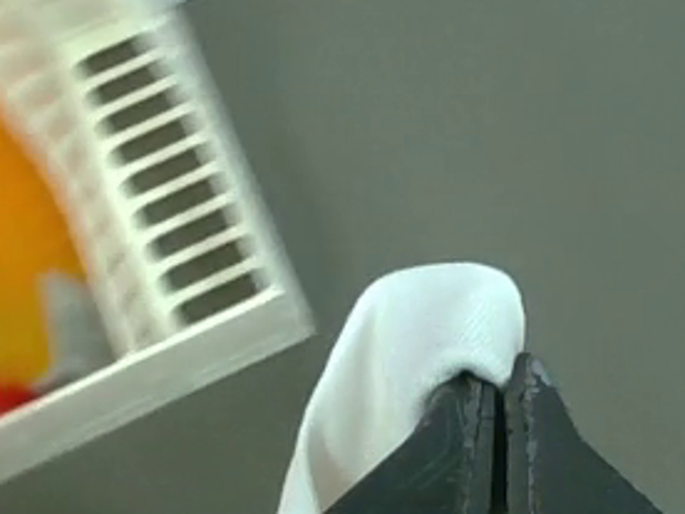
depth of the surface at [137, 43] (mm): 682
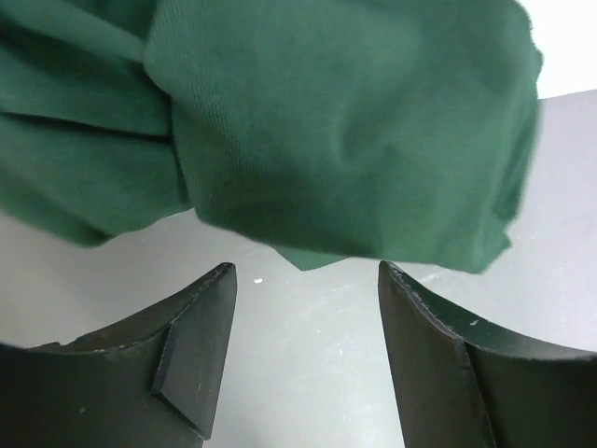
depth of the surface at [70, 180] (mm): 121
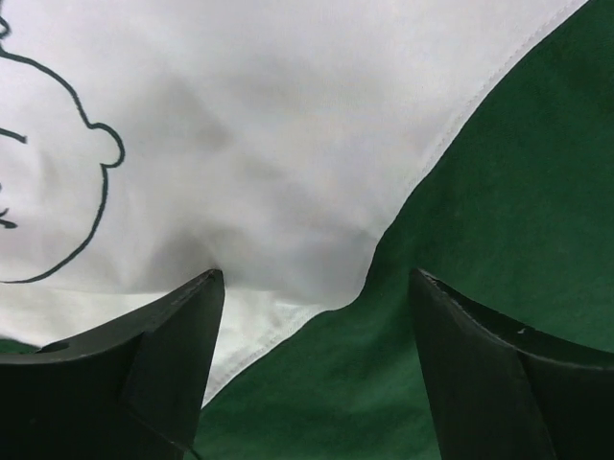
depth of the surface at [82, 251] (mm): 152
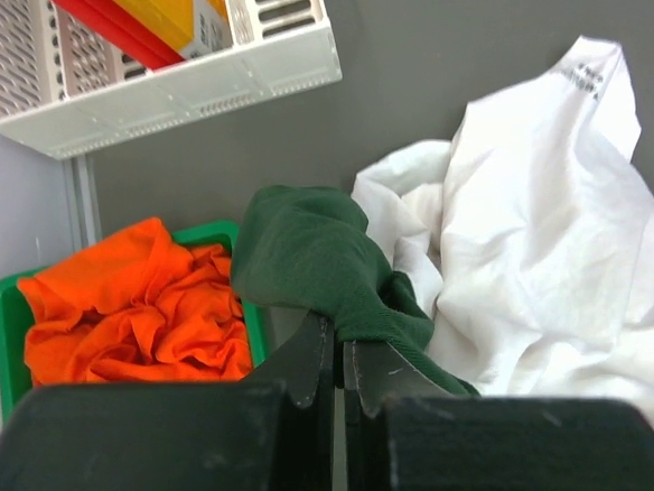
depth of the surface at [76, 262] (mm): 365
